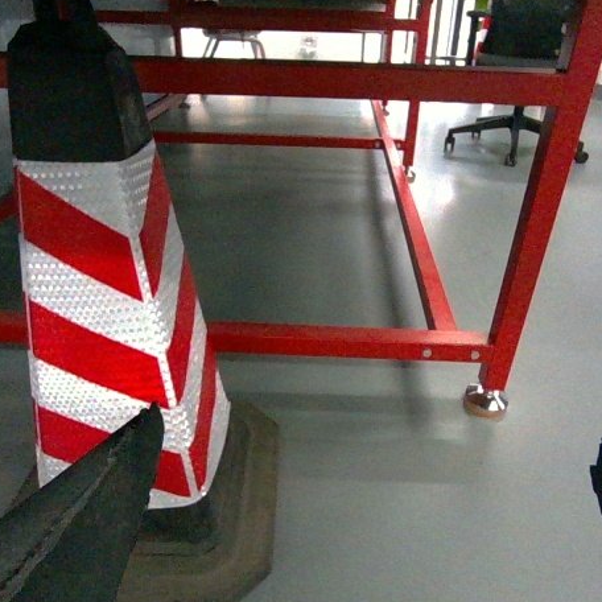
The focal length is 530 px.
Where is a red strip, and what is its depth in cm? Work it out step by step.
Location: (60, 229)
Endpoints: (20, 204), (136, 274)
Size in pixels = sqrt((136 - 20)^2 + (274 - 204)^2) = 135 px
Real size: about 12.0 cm
Depth = focal length * real size / size in pixels = 530 * 12.0 / 135 = 47.1 cm
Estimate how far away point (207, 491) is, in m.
0.661
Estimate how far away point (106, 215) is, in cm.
48.7
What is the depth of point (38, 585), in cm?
6.4
